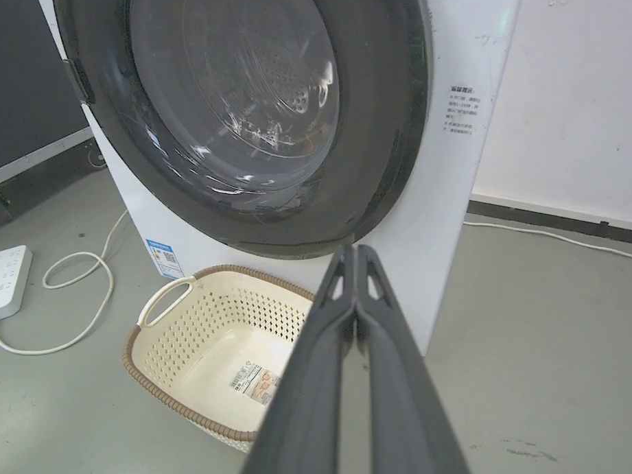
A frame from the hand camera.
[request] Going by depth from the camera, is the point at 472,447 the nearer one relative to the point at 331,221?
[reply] No.
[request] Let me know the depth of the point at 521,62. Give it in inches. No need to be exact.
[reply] Approx. 28 inches.
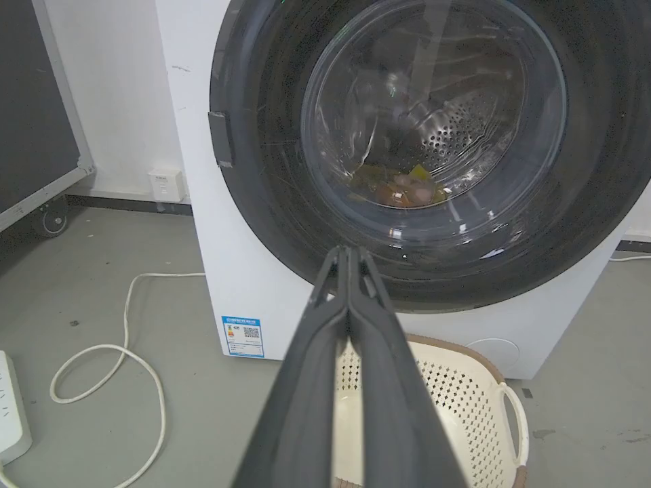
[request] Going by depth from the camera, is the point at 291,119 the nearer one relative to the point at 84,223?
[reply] Yes.
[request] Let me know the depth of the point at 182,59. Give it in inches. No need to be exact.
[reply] Approx. 15 inches.
